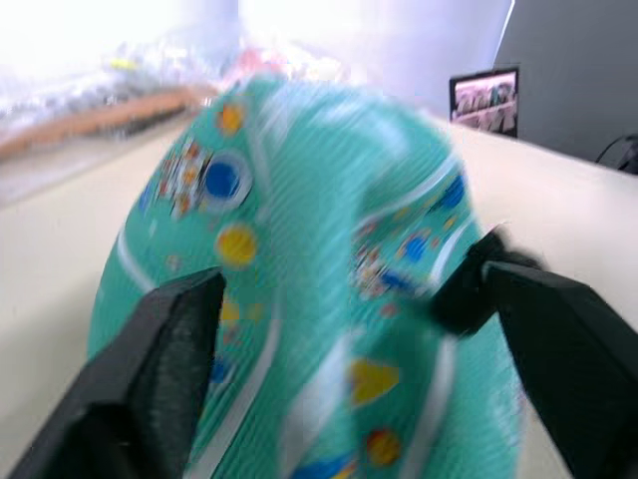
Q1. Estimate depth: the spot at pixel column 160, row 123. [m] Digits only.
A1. 0.435

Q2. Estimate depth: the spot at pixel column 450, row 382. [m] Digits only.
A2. 0.098

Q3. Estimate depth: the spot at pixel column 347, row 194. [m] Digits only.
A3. 0.081

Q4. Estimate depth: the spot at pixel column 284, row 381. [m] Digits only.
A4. 0.068

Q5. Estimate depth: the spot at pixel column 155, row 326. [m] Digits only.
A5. 0.066

